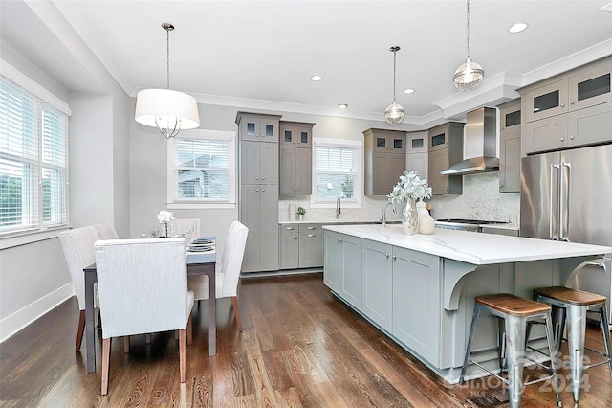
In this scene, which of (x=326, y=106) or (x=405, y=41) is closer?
(x=405, y=41)

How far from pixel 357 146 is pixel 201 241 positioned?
12.3 feet

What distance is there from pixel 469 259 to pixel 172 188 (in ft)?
14.6

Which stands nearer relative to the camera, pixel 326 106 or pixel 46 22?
pixel 46 22

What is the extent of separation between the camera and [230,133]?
5.12 metres

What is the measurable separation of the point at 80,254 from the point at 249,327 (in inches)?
60.5

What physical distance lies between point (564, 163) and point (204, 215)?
482 centimetres

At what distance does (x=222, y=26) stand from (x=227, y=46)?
380 millimetres

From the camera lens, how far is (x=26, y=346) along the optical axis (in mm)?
2498

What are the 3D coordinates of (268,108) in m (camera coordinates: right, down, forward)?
(-0.66, -1.65, 5.28)

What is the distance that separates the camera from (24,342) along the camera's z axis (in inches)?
101

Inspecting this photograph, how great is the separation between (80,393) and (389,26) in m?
3.79

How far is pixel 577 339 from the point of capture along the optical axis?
186cm

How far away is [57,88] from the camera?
3539mm

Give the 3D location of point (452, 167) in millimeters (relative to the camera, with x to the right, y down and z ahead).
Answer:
(2369, -594, 4910)

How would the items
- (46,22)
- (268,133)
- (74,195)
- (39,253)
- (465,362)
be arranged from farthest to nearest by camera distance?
(268,133) → (74,195) → (39,253) → (46,22) → (465,362)

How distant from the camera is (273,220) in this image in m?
4.98

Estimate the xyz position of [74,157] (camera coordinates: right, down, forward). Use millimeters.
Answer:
(-2946, -589, 3865)

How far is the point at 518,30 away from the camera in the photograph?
117 inches

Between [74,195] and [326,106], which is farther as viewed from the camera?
[326,106]

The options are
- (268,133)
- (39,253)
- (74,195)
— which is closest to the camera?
(39,253)

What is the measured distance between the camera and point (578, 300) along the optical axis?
191cm

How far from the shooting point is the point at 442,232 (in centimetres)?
306
